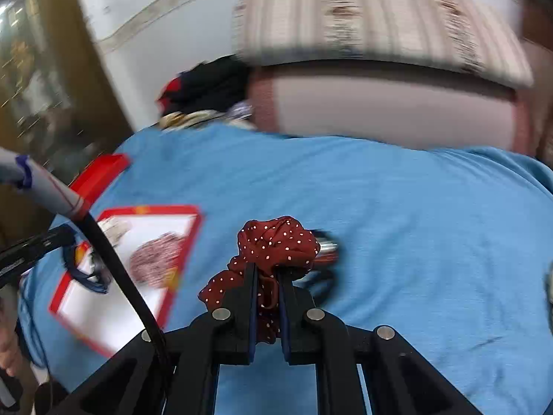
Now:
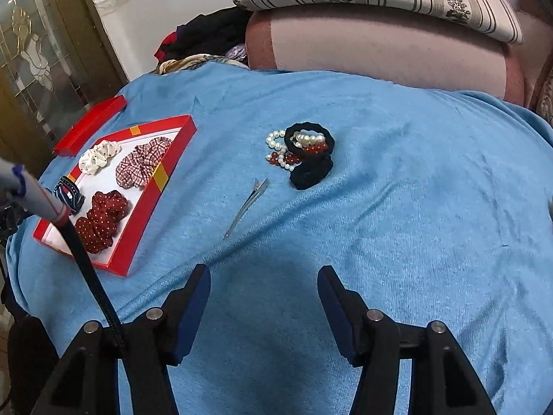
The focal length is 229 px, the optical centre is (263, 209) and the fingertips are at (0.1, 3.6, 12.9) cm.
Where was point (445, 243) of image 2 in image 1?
[434, 349]
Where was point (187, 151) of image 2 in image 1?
[197, 245]
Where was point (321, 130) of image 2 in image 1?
[329, 238]
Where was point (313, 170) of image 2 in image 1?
[320, 284]
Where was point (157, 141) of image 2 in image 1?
[167, 240]
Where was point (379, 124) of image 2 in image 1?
[386, 219]
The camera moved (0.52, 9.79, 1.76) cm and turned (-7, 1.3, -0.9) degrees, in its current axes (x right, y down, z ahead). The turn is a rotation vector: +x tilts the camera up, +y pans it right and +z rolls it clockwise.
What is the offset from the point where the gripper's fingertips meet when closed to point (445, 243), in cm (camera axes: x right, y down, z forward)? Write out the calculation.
In image 1: (434, 349)
Lens distortion: too large to triangulate
Estimated depth ≈ 16.3 cm
Right of the camera ≈ 17.1 cm
Down from the camera ≈ 3.2 cm
From the fingertips = (right, down, depth) − fingertips = (17.1, 3.2, 16.3) − (0.1, 3.6, 12.9) = (17.0, -0.4, 3.4) cm
Between the fingers? no
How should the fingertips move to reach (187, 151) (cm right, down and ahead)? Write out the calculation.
In image 1: (197, 245)
Lens distortion: too large to triangulate
Estimated depth ≈ 32.2 cm
Right of the camera ≈ -11.4 cm
Down from the camera ≈ -8.8 cm
From the fingertips = (right, down, depth) − fingertips = (-11.4, -8.8, 32.2) − (0.1, 3.6, 12.9) = (-11.5, -12.4, 19.3) cm
Between the fingers? no
